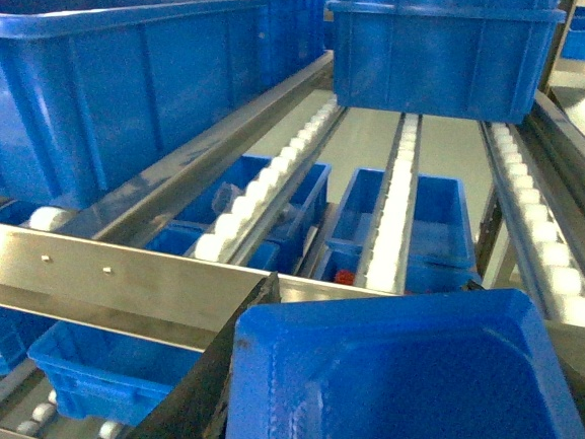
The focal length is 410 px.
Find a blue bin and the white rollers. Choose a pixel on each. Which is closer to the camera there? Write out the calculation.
Blue bin: at (447, 44), depth: about 62.6 cm
White rollers: at (391, 226), depth: about 38.7 cm
Depths: 38.7 < 62.6
Closer to the camera: white rollers
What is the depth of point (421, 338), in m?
0.061
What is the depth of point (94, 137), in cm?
37.7
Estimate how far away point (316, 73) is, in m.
0.888
